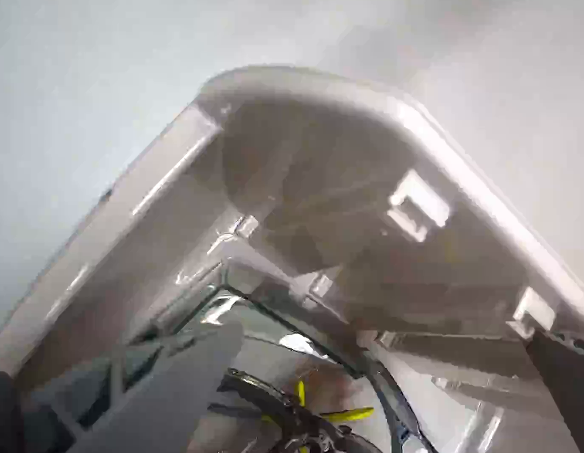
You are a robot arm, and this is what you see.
Question: How far would I have to move to get from the surface at (561, 187) to the surface at (124, 15) in a straight line, in centimeters? Answer in JSON.
Answer: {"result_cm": 28.5}

Question: Is it the case that the surface at (561, 187) is closer to the camera than the surface at (94, 3)? Answer in JSON.
Answer: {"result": false}

Question: the depth at the surface at (260, 4), in centimeters? Answer in JSON.
Answer: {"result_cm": 20.3}

Question: how far away is the surface at (124, 15) from the camera in this shot
Answer in centimeters. Answer in JSON.
Answer: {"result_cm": 18.4}

Question: Give me the depth of the surface at (252, 283). Answer in centimeters. Answer in JSON.
Answer: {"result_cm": 18.9}

Question: Depth reading at the surface at (530, 42), in centimeters? Answer in JSON.
Answer: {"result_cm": 26.2}

Question: What's the depth of the surface at (153, 5) in this frame, in centimeters? Answer in JSON.
Answer: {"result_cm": 18.8}

Question: distance from the surface at (153, 5) to the surface at (260, 4), in centimeters? Answer in JSON.
Answer: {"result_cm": 5.0}

